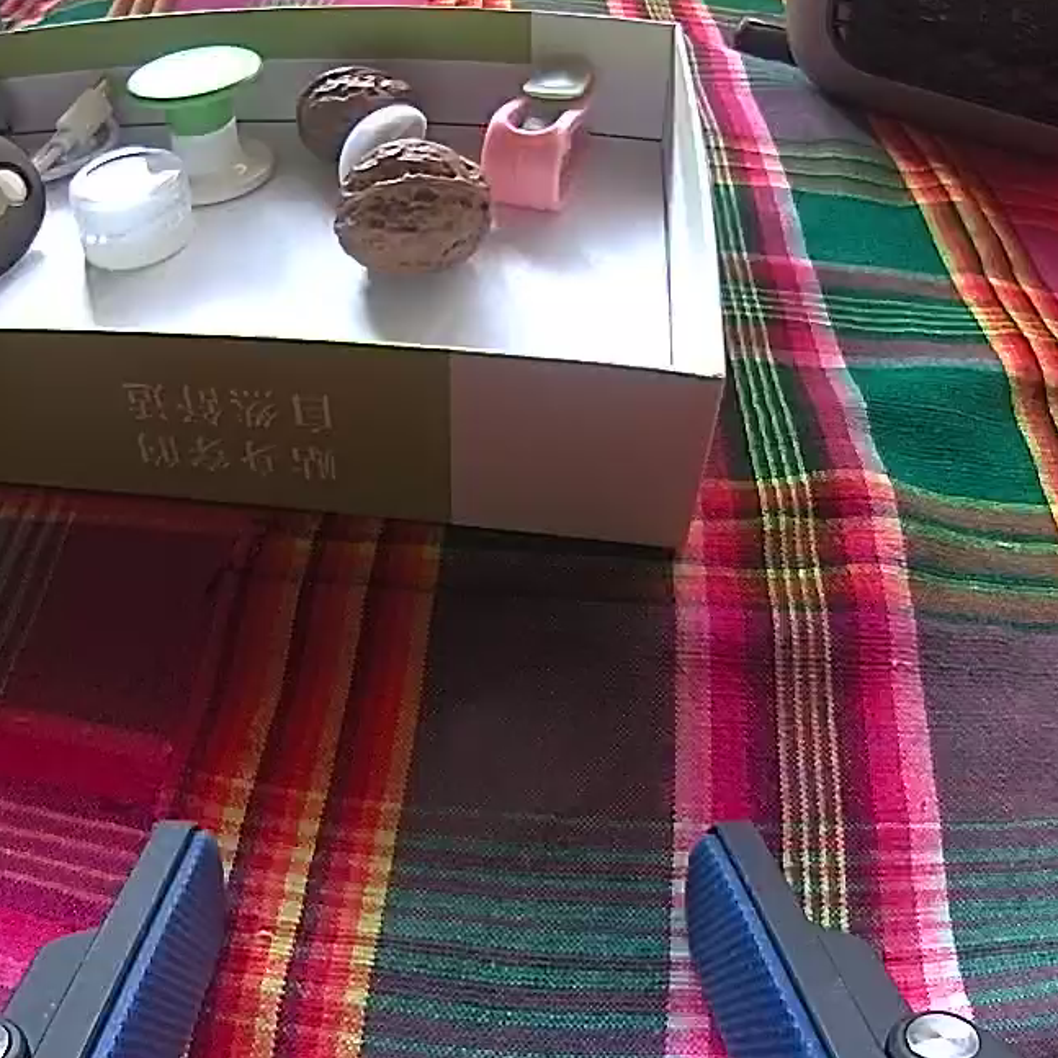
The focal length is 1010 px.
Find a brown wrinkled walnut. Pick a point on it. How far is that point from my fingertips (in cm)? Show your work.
Where the fingertips would meet: at (455, 869), depth: about 12.9 cm
Brown wrinkled walnut: at (412, 206), depth: about 18.6 cm
Forward = object depth - fingertip depth = 18.6 - 12.9 = 5.7 cm
Right of the fingertips: about -0.8 cm
Down from the fingertips: about -11.1 cm
Straight-line distance = sqrt(forward^2 + right^2 + down^2) = sqrt(5.7^2 + (-0.8)^2 + (-11.1)^2) = 12.5 cm
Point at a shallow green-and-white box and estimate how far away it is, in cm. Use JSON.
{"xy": [538, 383], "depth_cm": 13.9}
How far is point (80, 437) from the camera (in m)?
0.156
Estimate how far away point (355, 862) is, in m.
0.127
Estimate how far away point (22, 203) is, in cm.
20.7
